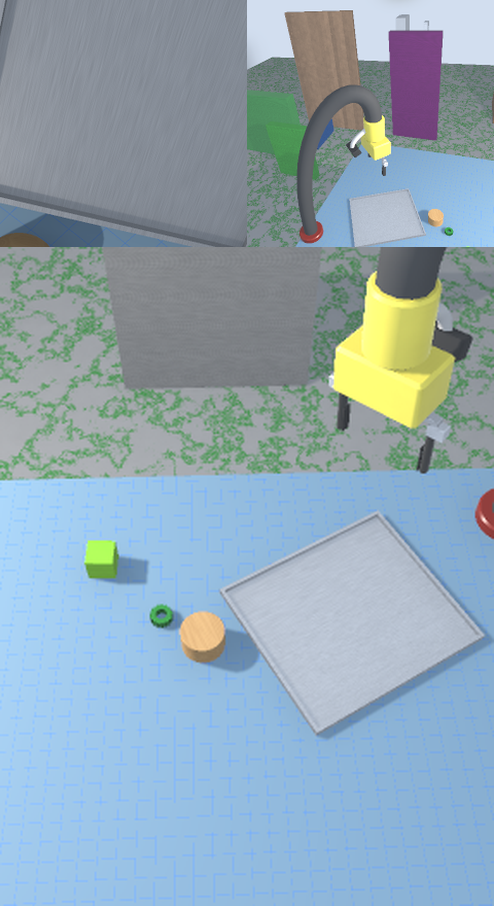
distance camera to the tray at (158,77) = 386 mm.
the surface at (211,179) depth from viewpoint = 414 mm.
the surface at (124,52) depth value = 380 mm.
the surface at (103,76) distance from viewpoint = 386 mm.
